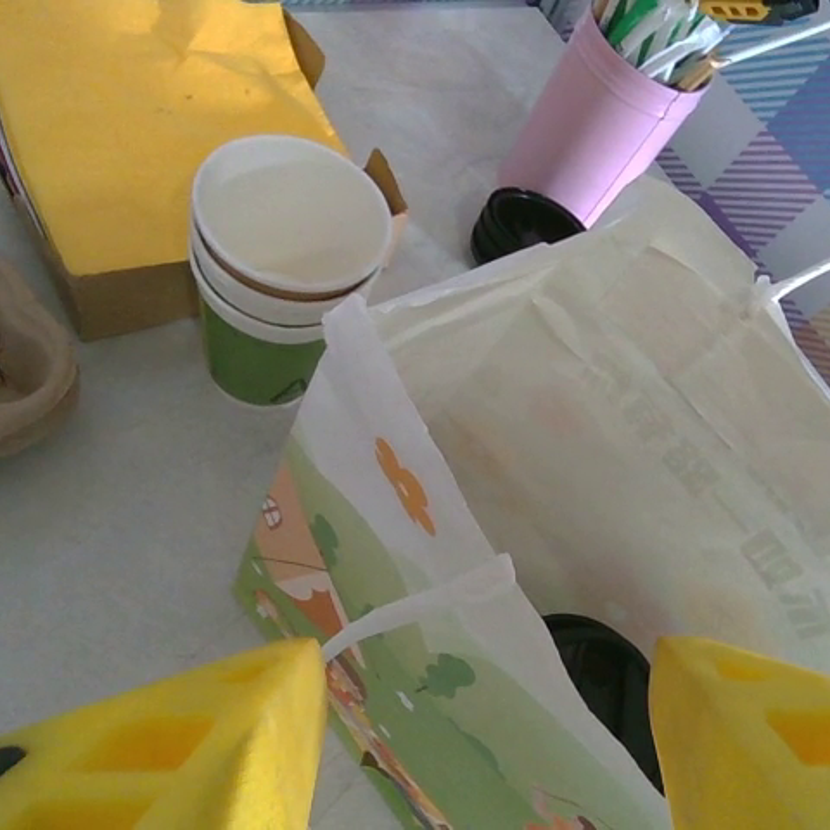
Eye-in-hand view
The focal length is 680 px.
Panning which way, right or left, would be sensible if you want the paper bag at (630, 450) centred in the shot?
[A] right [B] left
A
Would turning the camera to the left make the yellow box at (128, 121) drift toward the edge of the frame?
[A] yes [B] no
B
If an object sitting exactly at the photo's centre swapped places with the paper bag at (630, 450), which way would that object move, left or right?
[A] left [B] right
B
